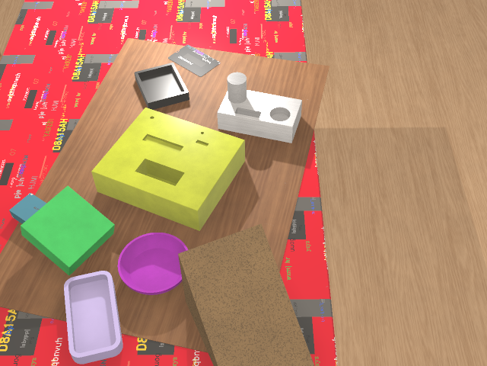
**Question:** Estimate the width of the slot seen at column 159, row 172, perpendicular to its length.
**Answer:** 2.8 centimetres

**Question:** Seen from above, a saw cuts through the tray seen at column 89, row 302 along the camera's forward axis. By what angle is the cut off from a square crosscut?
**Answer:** 76 degrees

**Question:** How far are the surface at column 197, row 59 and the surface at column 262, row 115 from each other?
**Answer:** 22.8 centimetres

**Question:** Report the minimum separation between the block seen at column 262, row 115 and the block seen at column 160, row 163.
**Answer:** 4.7 centimetres

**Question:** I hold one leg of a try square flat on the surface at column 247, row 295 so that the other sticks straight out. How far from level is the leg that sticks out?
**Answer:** 58 degrees

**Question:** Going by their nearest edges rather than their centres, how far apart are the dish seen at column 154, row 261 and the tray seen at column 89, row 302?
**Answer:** 1.0 centimetres

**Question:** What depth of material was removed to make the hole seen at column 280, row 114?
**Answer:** 1.4 centimetres

